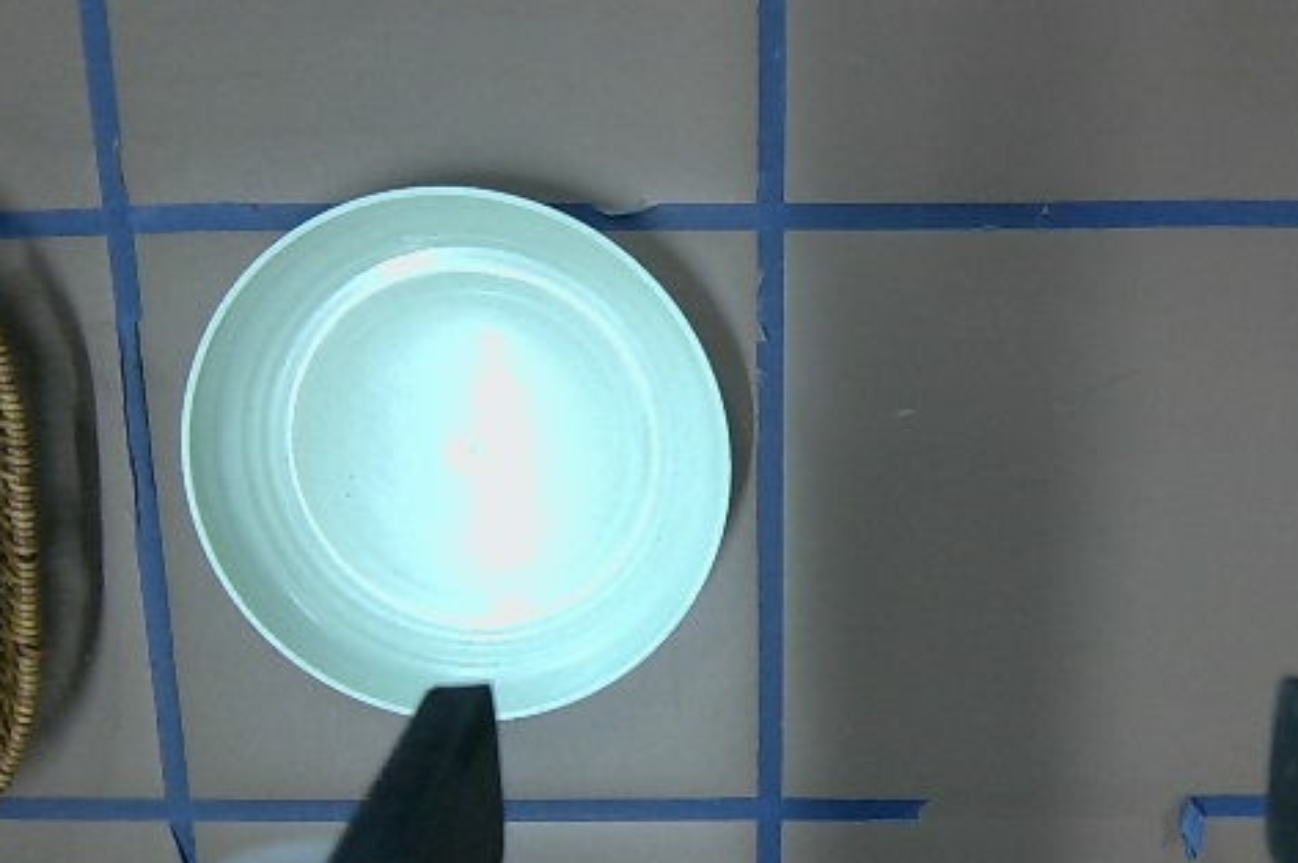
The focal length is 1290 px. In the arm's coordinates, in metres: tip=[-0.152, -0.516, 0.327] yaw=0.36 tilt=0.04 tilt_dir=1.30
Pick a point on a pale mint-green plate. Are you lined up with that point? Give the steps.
Pale mint-green plate: pixel (457, 443)
Where the gripper would land: (821, 356)
Error right in the picture ≈ -0.134 m
Error up in the picture ≈ -0.031 m
Picture right, in the arm's axes = (cos(yaw), sin(yaw)) = (cos(0.36), sin(0.36)) = (0.936, 0.352)
Picture up, in the arm's axes = (-sin(yaw), cos(yaw)) = (-0.352, 0.936)
Move = error right × picture right + error up × picture up = -0.134 × (0.936, 0.352) + (-0.031) × (-0.352, 0.936) = (-0.115, -0.076) m
New position = tip + move = (-0.152, -0.516) + (-0.115, -0.076) = (-0.267, -0.592) m
Distance to move = √((-0.115)² + (-0.076)²) = 0.138 m
Lined up (within 0.02 m)? 0.138 ≥ 0.02, so no
